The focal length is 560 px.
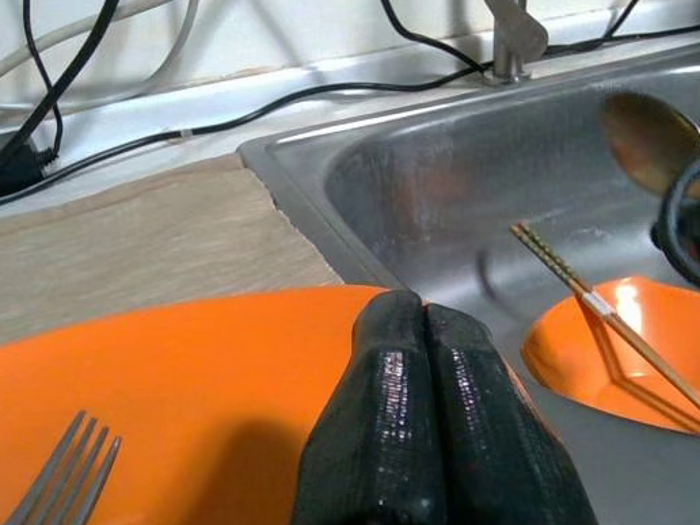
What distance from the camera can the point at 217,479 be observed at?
155mm

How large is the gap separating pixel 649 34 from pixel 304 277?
556 millimetres

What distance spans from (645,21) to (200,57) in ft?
1.570

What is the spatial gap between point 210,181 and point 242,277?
0.127m

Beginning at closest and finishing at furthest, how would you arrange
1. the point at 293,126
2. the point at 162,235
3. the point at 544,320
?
the point at 162,235, the point at 544,320, the point at 293,126

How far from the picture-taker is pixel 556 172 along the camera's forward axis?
50.8 cm

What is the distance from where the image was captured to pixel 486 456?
2.38 inches

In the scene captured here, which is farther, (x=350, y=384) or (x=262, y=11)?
(x=262, y=11)

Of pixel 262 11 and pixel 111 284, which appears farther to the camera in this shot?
pixel 262 11

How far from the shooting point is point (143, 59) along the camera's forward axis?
453mm

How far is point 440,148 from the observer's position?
0.455 metres

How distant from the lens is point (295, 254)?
269mm

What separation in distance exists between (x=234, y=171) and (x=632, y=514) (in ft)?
1.000

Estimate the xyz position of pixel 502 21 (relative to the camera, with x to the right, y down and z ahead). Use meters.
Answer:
(0.127, -0.200, 0.456)

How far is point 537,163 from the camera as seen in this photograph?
49.7cm

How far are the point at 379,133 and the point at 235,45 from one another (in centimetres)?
15.4

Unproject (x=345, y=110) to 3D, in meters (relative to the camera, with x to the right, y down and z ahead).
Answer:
(-0.003, -0.132, 0.486)

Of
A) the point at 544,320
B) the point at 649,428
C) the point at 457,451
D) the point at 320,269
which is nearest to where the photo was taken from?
the point at 457,451

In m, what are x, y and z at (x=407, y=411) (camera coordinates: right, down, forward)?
(0.007, 0.018, 0.065)

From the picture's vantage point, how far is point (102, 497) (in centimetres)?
15.4

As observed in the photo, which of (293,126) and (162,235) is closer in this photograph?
(162,235)

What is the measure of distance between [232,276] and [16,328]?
9.6 cm

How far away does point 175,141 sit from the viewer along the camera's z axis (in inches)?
17.84
